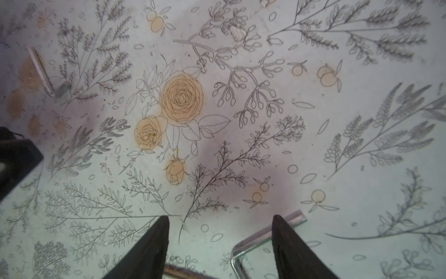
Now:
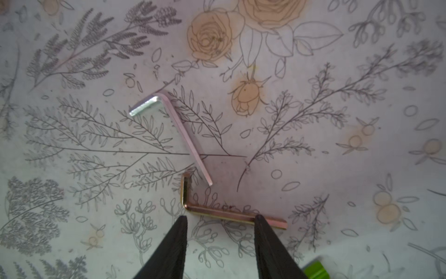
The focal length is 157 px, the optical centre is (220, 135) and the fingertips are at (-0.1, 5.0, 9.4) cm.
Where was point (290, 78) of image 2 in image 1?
[201, 155]
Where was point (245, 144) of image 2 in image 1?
[179, 206]
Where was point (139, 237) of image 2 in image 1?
out of view
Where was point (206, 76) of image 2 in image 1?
[148, 159]
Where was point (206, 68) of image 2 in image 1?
[148, 154]
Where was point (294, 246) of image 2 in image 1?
out of view
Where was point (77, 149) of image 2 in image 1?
[74, 218]
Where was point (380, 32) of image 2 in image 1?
[255, 115]
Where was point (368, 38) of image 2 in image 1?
[248, 121]
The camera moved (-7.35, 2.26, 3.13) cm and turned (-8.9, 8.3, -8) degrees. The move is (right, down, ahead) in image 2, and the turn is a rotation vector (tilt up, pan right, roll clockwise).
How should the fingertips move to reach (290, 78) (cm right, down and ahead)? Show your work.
In image 1: (201, 155)
Lens distortion: small
Corrected for the turn = (201, 155) rotated by (8.9, -8.3, 8) degrees = (177, 126)
Shift in x = 177 - 290 = -113 px
Pixels from centre = 177 - 220 = -43 px
Depth = (focal length × move right - pixels from centre × move ahead) / shift = (157 × (-7.35) - (-43) × 3.13) / (-113) = (-1153.95 - (-134.59)) / (-113) = -1019.36 / (-113) = 9.0 cm
Right of the camera ≈ 4.0 cm
Down from the camera ≈ -3.1 cm
From the fingertips = (right, down, depth) - fingertips = (4.0, -3.1, 9.0) - (-0.1, 5.0, 9.4) = (4.1, -8.1, -0.4) cm
Between the fingers? no
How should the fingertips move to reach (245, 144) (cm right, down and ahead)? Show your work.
In image 1: (179, 206)
Lens distortion: small
Corrected for the turn = (179, 206) rotated by (8.9, -8.3, 8) degrees = (149, 173)
Shift in x = 149 - 245 = -96 px
Pixels from centre = 149 - 220 = -71 px
Depth = (focal length × move right - pixels from centre × move ahead) / shift = (157 × (-7.35) - (-71) × 3.13) / (-96) = (-1153.95 - (-222.23)) / (-96) = -931.72 / (-96) = 9.7 cm
Right of the camera = (x - centre x) × depth / focal length = (245 - 220) × 9.7 / 157 = 1.5 cm
Down from the camera = (y - centre y) × depth / focal length = (144 - 135) × 9.7 / 157 = 0.6 cm
From the fingertips = (right, down, depth) - fingertips = (1.5, 0.6, 9.7) - (-0.1, 5.0, 9.4) = (1.6, -4.4, 0.3) cm
Between the fingers? no
